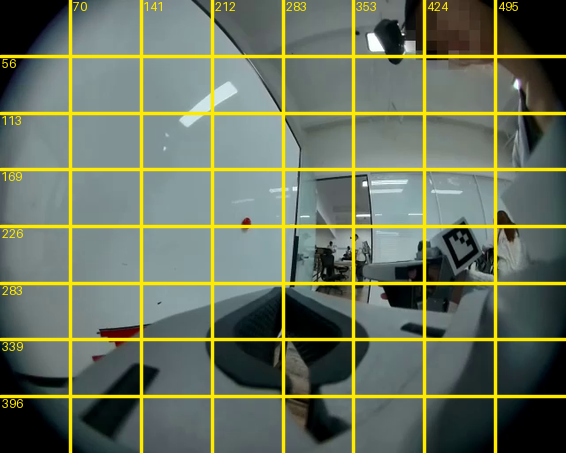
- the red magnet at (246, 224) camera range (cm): 35
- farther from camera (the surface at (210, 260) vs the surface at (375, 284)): surface at (375, 284)
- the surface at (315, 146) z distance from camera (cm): 239
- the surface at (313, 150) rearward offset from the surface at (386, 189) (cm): 66
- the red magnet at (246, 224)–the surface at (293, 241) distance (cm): 38
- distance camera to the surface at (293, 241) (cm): 68
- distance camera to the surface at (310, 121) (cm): 209
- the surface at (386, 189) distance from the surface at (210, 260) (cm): 239
